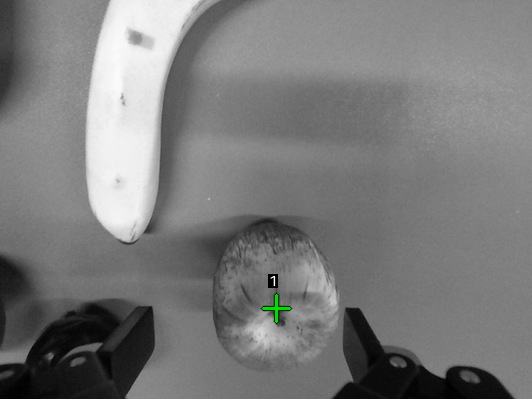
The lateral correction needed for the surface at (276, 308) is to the right.
